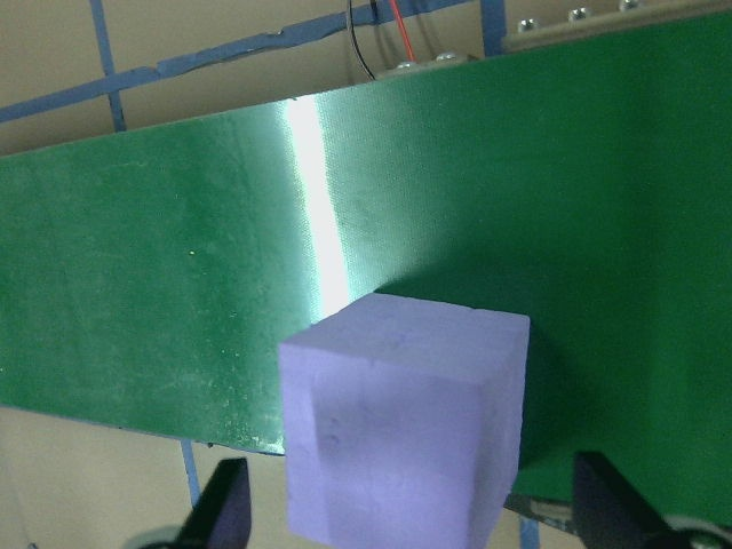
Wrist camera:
(1) Give the depth of the spot at pixel (58, 48) relative to the camera.
[1] 52 centimeters
[2] 34 centimeters
Solution: [2]
(2) Give the depth of the spot at pixel (20, 418) relative to the camera.
[1] 84 centimeters
[2] 27 centimeters
[3] 47 centimeters
Solution: [3]
(3) Give the depth of the spot at pixel (191, 359) relative to the camera.
[1] 25 centimeters
[2] 36 centimeters
Solution: [1]
(4) Give the depth of the spot at pixel (110, 86) relative to the camera.
[1] 51 centimeters
[2] 33 centimeters
[3] 81 centimeters
Solution: [2]
